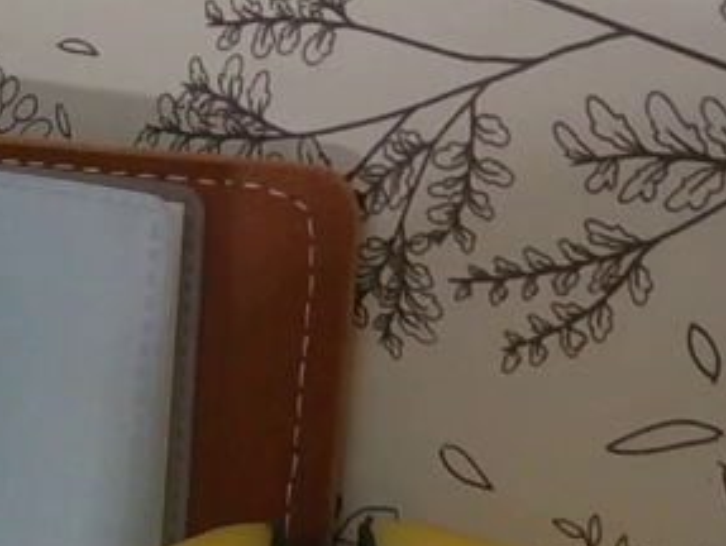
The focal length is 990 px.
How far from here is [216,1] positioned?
0.097 meters

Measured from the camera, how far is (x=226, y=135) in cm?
9.8

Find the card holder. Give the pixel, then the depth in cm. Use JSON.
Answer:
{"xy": [254, 345], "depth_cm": 9.3}

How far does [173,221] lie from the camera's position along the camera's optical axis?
0.087m

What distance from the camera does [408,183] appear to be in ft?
0.305

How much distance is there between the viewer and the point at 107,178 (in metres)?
0.094

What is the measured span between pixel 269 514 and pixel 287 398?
1.1cm

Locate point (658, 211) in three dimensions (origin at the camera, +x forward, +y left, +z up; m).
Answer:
(0.087, -0.025, 0.005)

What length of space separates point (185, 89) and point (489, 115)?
31 millimetres

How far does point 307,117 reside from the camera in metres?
0.095

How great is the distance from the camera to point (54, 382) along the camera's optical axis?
0.091 meters

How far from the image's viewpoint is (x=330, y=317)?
0.092 meters

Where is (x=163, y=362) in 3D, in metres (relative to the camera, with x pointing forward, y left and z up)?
(0.089, 0.018, -0.008)

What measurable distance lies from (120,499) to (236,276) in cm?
2.3

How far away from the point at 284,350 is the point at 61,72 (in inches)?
1.55
